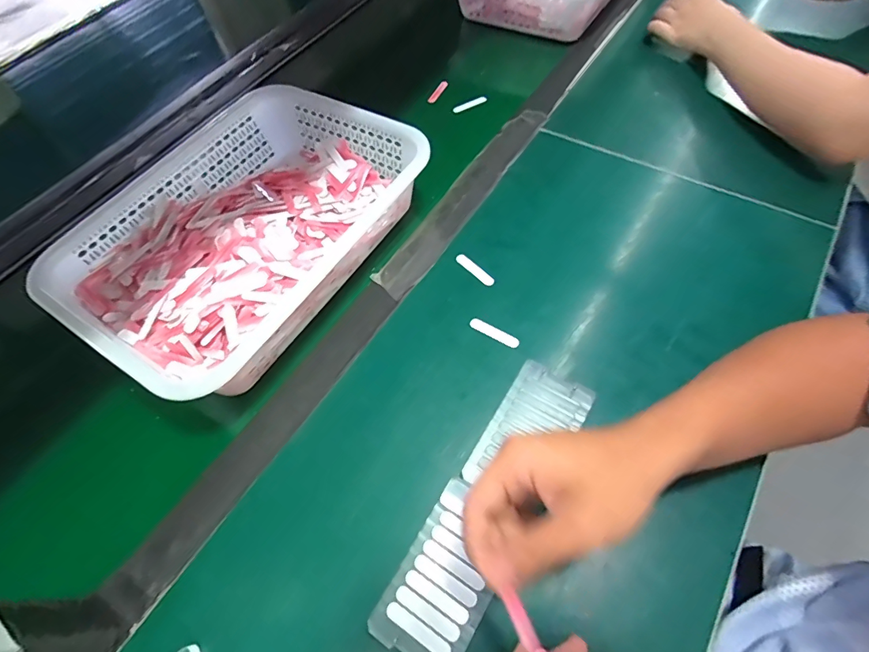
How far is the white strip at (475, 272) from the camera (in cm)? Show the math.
Endpoints: (457, 255), (493, 285)
Actual span ≈ 5.0 cm
Span in pixels = √((493 - 457)² + (285 - 255)²) = 47 px
Focal length ≈ 430 px
Distance from the camera = focal length · actual span / span in pixels = 430 · 5.0 / 47 = 45.7 cm
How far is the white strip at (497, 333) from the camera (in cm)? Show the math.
Endpoints: (470, 321), (518, 345)
Actual span ≈ 5.3 cm
Span in pixels = √((518 - 470)² + (345 - 321)²) = 54 px
Distance from the camera = focal length · actual span / span in pixels = 430 · 5.3 / 54 = 42.2 cm
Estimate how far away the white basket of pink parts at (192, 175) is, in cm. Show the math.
Endpoints: (347, 103), (112, 364)
Actual span ≈ 38.0 cm
Span in pixels = √((347 - 112)² + (364 - 103)²) = 351 px
Distance from the camera = focal length · actual span / span in pixels = 430 · 38.0 / 351 = 46.6 cm
